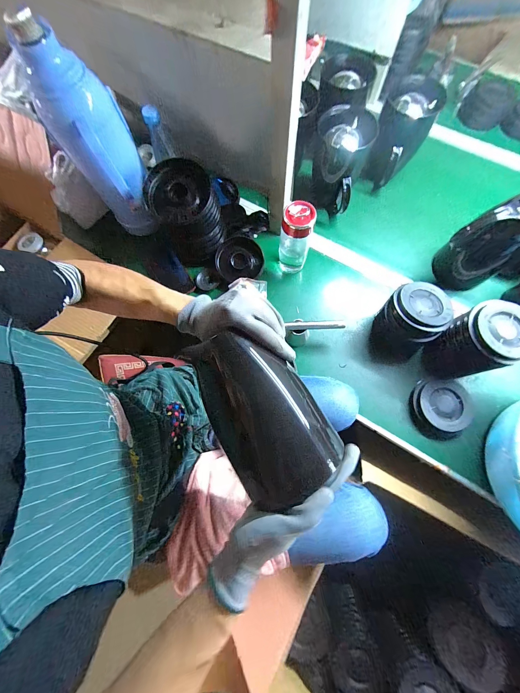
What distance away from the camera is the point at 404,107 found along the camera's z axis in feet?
2.045

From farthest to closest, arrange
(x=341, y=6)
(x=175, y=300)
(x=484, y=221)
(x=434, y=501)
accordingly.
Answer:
1. (x=341, y=6)
2. (x=434, y=501)
3. (x=484, y=221)
4. (x=175, y=300)

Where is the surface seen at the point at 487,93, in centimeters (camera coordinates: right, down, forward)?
(73.0, -81.0, 81.0)

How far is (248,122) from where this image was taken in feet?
2.098

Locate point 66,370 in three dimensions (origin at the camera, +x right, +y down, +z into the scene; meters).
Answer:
(-0.203, 0.026, 0.266)

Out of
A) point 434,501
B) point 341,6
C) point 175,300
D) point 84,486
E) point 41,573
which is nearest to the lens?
point 41,573

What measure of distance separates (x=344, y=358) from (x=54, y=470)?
1.767 feet

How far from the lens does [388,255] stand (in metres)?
0.785

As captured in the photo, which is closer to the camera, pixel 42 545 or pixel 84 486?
pixel 42 545

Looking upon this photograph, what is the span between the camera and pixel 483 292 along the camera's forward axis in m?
0.637

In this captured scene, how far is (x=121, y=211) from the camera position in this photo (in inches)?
24.80

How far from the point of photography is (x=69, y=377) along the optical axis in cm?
26.5

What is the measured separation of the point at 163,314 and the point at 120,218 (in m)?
0.474

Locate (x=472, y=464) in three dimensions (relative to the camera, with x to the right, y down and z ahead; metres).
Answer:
(0.442, 0.246, 0.525)

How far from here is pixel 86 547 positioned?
22.7cm

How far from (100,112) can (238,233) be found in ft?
1.080

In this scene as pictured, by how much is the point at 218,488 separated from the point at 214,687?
70.1 cm

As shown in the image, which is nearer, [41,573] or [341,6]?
[41,573]

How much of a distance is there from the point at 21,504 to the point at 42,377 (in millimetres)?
102

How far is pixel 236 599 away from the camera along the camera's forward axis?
0.246 m

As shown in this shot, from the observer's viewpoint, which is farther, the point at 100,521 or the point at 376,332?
the point at 376,332

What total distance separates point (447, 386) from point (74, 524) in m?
0.658

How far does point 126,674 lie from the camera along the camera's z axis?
0.822ft
